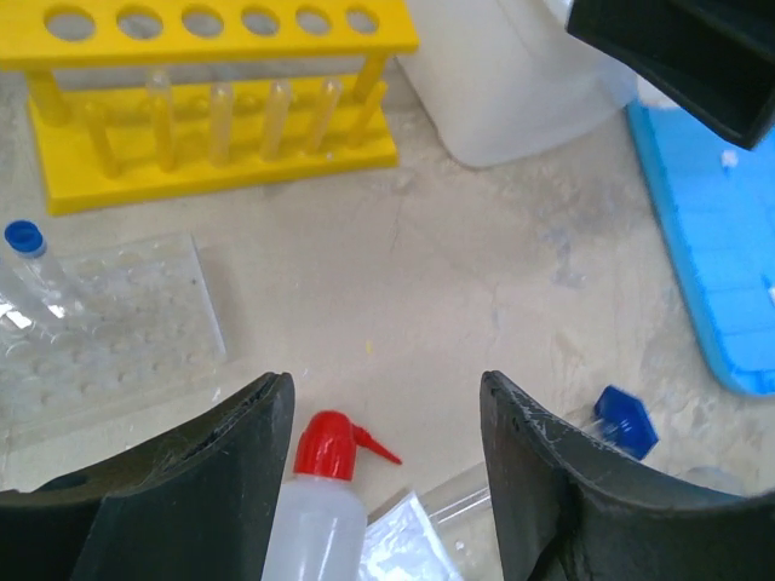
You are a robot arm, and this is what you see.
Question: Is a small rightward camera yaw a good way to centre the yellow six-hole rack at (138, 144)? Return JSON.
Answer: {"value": "no"}

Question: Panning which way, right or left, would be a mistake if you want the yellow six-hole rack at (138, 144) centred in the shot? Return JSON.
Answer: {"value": "right"}

